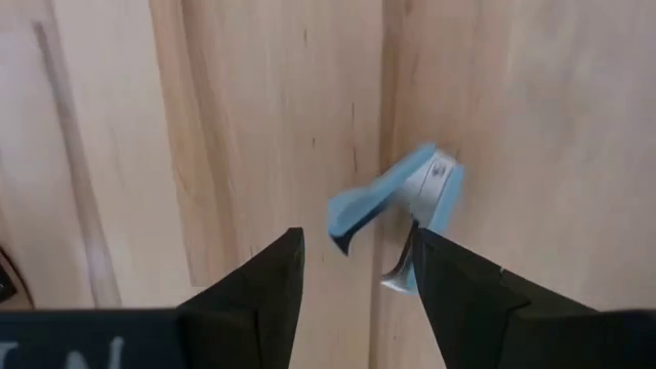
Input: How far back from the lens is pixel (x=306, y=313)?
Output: Measured from the camera, pixel (x=306, y=313) is 17 centimeters away.
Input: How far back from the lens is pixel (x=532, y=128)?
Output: Measured from the camera, pixel (x=532, y=128) is 13 centimeters away.
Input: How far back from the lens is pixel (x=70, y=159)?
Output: Measured from the camera, pixel (x=70, y=159) is 16 centimeters away.
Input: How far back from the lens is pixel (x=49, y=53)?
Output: Measured from the camera, pixel (x=49, y=53) is 14 centimeters away.
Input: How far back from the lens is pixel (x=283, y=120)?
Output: Measured from the camera, pixel (x=283, y=120) is 14 centimeters away.
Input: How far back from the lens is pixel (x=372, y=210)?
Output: Measured from the camera, pixel (x=372, y=210) is 14 centimeters away.
